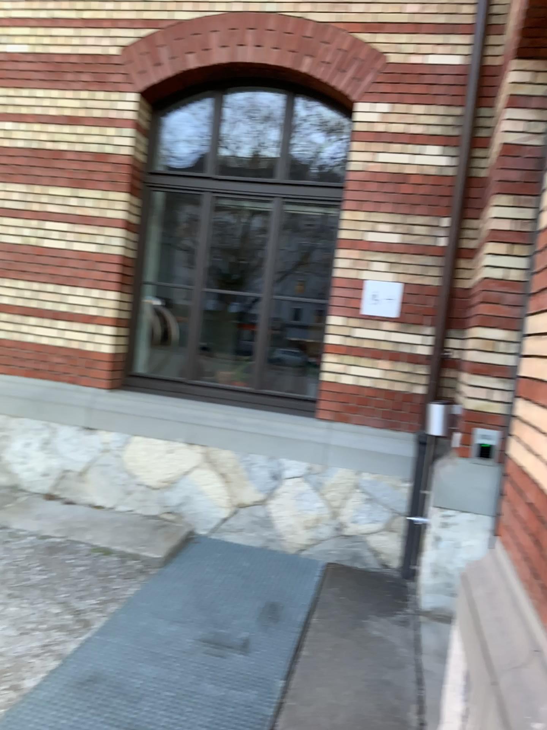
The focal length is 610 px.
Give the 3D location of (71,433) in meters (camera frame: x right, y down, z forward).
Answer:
(-1.57, 0.60, 4.75)

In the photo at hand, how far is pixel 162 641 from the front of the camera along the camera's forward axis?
3.07 m

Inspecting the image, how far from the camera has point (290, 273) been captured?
16.0ft

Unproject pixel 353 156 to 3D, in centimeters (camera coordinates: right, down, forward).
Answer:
(59, -146, 445)

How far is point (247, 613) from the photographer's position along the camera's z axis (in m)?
3.48

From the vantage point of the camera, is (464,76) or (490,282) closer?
(490,282)

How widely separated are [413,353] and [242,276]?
59.2 inches

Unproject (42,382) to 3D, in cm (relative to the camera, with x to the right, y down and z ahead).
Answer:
(-181, 20, 480)

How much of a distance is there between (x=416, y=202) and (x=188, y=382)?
2.24 metres

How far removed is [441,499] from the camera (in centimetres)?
366

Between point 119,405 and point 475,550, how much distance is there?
9.13 ft

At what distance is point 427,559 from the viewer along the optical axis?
369 cm

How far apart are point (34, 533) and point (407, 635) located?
2.51 m

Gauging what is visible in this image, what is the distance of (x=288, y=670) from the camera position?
294 cm

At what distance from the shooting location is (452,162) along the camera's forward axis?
4277mm

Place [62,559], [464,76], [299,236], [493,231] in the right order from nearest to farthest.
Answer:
[493,231] → [62,559] → [464,76] → [299,236]

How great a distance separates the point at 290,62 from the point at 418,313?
2.10m

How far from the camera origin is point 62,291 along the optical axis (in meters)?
4.81

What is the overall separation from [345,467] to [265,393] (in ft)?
3.02

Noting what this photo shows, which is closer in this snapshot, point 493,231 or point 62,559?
point 493,231

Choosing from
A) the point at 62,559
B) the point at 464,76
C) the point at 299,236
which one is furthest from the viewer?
the point at 299,236

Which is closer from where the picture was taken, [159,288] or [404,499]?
[404,499]

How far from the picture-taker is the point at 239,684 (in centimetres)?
280
